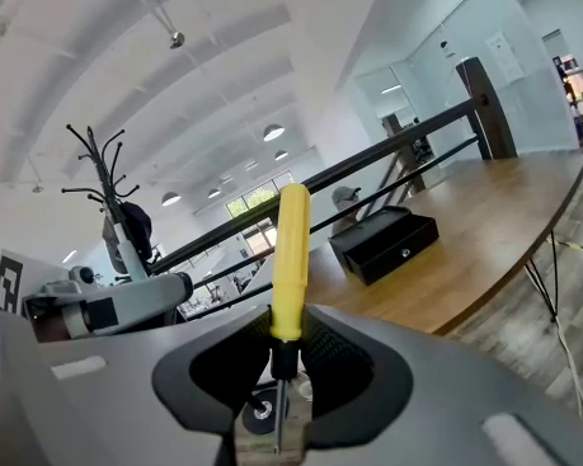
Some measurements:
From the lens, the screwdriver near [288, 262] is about 0.11 meters away.
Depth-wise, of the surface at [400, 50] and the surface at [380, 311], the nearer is the surface at [380, 311].
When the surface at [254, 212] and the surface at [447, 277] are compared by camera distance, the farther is the surface at [254, 212].
